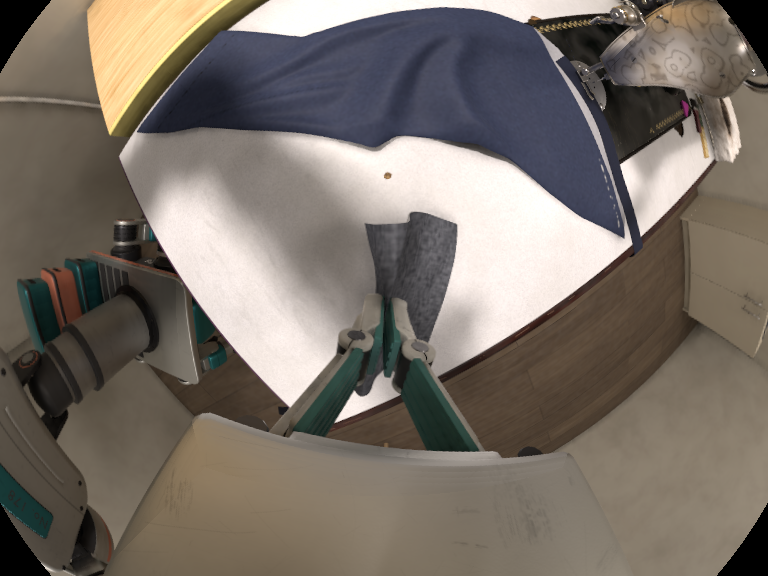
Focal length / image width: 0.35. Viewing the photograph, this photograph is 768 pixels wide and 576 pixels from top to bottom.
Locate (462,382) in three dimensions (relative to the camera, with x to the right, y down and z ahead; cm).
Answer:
(38.8, 46.7, 121.6)

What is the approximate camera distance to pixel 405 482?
0.134ft

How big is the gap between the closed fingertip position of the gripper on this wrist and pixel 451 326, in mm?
109

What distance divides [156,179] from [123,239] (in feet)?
1.824

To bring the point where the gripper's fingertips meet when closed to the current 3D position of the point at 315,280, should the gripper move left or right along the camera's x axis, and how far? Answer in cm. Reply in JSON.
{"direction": "left", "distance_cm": 6.2}

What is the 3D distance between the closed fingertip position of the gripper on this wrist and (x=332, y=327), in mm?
99

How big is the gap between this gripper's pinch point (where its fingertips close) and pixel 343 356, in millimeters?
67

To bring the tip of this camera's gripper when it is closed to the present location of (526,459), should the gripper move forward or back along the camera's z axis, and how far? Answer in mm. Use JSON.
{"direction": "back", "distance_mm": 123}

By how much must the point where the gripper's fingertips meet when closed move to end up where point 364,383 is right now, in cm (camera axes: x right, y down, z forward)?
(-1.4, 4.7, 1.2)

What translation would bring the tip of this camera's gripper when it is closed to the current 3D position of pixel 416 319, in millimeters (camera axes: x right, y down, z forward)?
(30, 7, 70)

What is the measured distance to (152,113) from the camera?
16.7cm

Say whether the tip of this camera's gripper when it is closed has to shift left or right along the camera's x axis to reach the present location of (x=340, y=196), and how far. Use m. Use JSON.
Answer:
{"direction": "left", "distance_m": 0.036}

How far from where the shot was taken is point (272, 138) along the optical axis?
0.193 metres

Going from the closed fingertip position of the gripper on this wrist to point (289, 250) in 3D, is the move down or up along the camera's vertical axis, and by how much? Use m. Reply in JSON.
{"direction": "up", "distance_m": 0.056}

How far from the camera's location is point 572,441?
1466 mm

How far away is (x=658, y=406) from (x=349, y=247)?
2497 mm

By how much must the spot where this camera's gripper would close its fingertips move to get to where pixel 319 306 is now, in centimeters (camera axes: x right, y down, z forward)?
(-6.1, -0.4, 7.6)

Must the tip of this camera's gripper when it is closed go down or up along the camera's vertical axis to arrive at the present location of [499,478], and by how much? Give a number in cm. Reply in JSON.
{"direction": "down", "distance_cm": 1.9}

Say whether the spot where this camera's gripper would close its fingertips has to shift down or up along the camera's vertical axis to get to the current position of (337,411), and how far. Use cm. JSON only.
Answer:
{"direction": "down", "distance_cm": 2.9}

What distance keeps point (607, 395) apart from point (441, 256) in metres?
2.095
